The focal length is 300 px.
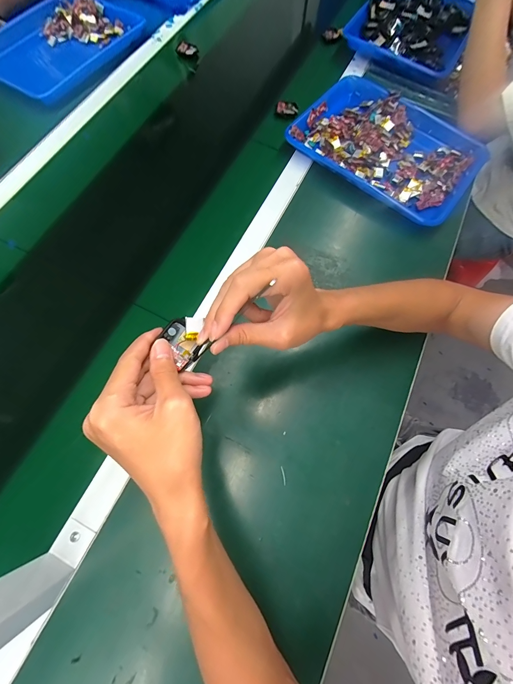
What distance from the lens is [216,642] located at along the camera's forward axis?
0.23 meters

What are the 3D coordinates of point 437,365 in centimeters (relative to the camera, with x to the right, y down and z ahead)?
(72.8, 9.5, 119.1)

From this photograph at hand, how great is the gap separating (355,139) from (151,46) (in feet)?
1.75

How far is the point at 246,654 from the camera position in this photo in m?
0.24

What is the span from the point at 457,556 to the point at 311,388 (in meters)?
0.24

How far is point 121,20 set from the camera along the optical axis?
682 millimetres

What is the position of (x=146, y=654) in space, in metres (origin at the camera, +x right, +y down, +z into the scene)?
(-0.120, 0.343, 0.325)

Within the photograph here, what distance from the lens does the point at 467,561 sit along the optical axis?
223 millimetres

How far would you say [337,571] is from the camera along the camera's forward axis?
352mm

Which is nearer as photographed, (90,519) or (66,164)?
(90,519)

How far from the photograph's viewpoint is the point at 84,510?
1.207 feet

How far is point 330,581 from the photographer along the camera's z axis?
347 mm

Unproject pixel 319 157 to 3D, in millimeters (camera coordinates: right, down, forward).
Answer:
(117, -339, 546)

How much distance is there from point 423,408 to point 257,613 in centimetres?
105.9

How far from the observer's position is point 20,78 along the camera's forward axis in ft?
2.00

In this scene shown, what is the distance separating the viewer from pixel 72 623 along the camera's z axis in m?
0.33

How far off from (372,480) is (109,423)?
13.27 inches

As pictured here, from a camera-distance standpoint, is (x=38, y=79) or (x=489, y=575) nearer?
(x=489, y=575)

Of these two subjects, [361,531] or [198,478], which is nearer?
[198,478]

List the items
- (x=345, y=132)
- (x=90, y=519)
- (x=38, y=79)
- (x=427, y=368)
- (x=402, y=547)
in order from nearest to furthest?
(x=402, y=547), (x=90, y=519), (x=345, y=132), (x=38, y=79), (x=427, y=368)

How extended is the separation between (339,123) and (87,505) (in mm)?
764

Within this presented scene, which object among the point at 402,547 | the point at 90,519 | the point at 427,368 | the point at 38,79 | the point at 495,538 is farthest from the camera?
the point at 427,368
